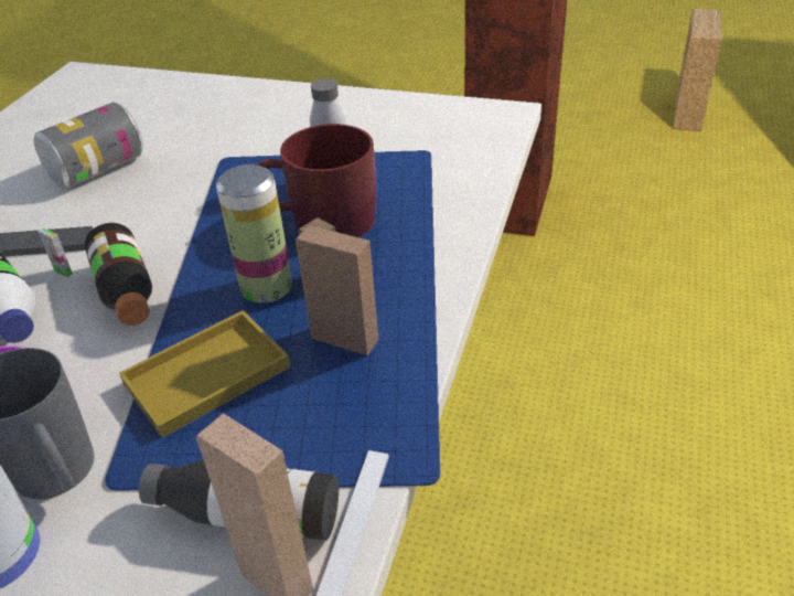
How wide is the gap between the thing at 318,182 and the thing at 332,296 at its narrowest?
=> 126 mm
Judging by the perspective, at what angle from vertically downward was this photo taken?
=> 50°
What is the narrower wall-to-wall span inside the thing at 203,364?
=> 75 mm
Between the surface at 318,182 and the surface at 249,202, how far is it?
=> 116 mm
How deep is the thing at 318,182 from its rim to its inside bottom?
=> 91 mm
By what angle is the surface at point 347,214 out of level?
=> 86°
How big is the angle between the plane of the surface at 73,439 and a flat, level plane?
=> 87°
